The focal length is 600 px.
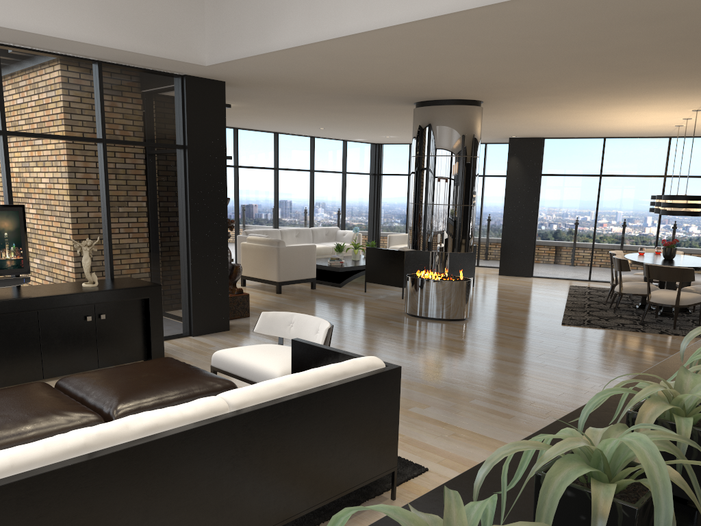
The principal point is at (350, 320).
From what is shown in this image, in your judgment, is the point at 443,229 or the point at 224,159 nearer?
the point at 224,159

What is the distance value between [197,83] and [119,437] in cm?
509

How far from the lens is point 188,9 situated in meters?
5.46

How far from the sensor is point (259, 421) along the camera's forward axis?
2.47 metres

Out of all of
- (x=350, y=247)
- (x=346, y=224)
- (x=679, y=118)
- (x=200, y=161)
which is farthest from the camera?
(x=346, y=224)

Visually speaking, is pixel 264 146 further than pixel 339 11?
Yes

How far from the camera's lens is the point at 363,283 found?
10953 mm

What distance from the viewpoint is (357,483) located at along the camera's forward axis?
9.84 feet

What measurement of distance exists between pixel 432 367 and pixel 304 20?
3187 mm

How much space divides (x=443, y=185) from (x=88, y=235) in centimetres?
414

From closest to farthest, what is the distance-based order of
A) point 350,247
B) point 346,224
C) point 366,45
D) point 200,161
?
point 366,45, point 200,161, point 350,247, point 346,224

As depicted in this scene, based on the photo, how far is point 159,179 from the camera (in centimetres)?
621

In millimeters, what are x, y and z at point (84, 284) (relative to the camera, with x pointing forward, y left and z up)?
(5309, 2336, 319)

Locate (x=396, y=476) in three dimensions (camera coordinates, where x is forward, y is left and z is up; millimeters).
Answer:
(3230, -247, -830)

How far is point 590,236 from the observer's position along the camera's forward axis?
1180cm

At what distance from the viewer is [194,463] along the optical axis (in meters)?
2.27

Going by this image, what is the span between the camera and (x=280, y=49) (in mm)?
4944

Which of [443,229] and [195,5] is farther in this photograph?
[443,229]

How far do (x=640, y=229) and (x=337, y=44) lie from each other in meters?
8.75

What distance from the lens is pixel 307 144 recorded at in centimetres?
1271

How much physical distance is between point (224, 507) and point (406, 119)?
26.7 feet

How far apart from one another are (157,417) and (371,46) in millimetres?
3683

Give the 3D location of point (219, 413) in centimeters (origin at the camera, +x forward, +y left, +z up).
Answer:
(237, 51, -36)
